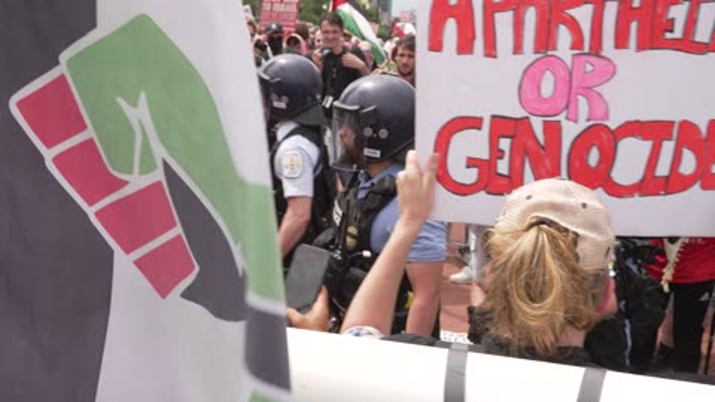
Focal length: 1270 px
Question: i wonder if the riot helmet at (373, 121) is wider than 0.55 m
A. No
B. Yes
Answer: A

